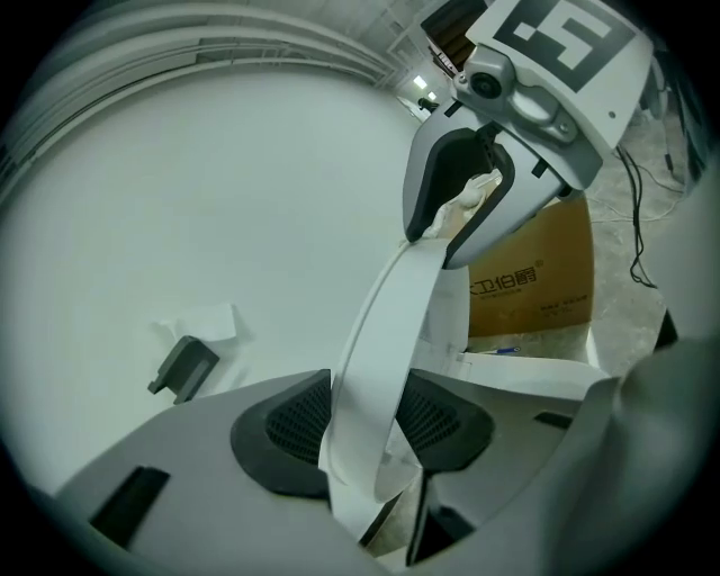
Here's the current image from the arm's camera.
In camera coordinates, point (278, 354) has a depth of 0.470 meters.
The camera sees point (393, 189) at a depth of 1.060 meters.
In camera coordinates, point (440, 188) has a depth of 0.118 meters.
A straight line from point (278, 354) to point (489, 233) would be 0.561 meters long.
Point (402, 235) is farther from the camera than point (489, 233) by 0.880 meters.
